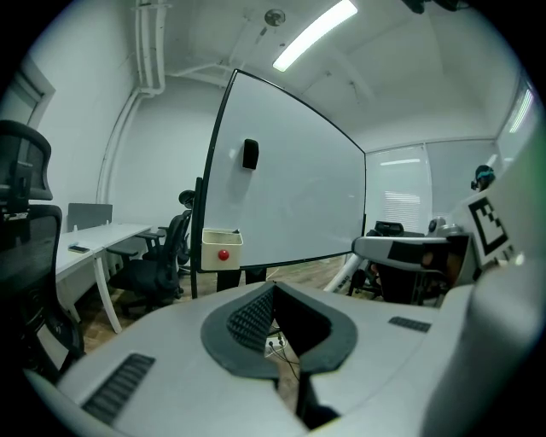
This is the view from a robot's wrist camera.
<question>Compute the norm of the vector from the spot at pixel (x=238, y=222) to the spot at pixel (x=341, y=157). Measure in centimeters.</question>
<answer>about 79.5 cm</answer>
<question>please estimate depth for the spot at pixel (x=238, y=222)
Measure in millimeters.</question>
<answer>about 464 mm</answer>
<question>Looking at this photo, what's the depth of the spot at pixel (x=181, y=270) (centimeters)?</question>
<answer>about 169.6 cm</answer>
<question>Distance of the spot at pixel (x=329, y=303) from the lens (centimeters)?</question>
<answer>about 6.8 cm</answer>
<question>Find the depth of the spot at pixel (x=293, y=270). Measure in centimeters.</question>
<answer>about 241.2 cm</answer>
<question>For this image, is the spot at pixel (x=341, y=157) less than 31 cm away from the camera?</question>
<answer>nope</answer>
